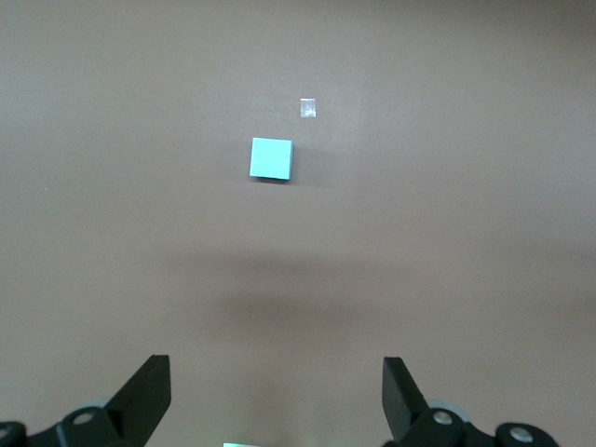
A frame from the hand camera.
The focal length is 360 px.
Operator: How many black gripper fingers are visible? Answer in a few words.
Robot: Two fingers
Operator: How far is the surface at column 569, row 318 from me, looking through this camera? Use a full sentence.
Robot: From where the picture was taken, the surface at column 569, row 318 is about 649 millimeters away.
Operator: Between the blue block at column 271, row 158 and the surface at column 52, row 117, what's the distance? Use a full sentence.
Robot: The distance of the blue block at column 271, row 158 from the surface at column 52, row 117 is about 386 millimeters.
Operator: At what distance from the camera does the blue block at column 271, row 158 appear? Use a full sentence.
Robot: From the lens, the blue block at column 271, row 158 is about 564 millimeters away.
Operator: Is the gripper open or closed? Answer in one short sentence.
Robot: The gripper is open.
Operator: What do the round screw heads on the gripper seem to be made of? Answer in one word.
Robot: Metal
